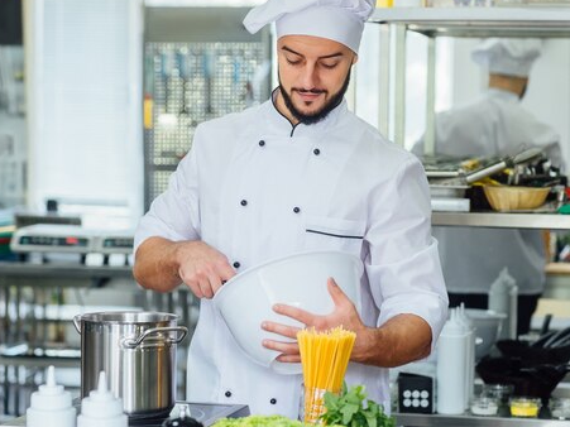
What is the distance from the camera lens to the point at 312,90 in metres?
2.54

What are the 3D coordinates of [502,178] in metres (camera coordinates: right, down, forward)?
(0.59, -0.09, 3.47)

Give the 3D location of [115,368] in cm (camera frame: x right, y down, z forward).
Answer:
(-27, 25, 202)

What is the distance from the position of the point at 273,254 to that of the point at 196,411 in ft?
1.89

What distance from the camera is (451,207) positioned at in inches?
130

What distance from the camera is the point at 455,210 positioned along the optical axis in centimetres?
330

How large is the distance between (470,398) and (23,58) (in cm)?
520

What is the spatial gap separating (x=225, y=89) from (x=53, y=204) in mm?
1175

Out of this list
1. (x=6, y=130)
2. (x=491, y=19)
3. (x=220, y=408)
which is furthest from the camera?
(x=6, y=130)

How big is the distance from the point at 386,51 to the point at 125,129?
16.0 feet

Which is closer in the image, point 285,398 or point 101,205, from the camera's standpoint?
point 285,398

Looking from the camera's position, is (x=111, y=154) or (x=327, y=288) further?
(x=111, y=154)

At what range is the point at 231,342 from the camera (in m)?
2.65

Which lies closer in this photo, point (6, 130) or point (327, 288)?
point (327, 288)

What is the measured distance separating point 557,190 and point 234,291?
1.48 m

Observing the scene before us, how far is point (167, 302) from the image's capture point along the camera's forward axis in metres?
5.85

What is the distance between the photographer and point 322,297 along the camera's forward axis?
226cm

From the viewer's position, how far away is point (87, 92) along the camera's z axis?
8.17 meters

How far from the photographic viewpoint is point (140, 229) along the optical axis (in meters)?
2.79

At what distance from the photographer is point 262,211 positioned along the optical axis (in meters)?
2.66

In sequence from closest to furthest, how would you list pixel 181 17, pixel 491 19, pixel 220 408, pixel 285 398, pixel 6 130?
1. pixel 220 408
2. pixel 285 398
3. pixel 491 19
4. pixel 181 17
5. pixel 6 130

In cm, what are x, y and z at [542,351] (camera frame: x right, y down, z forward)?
(74, 40, 369)

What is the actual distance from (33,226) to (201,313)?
3338 millimetres
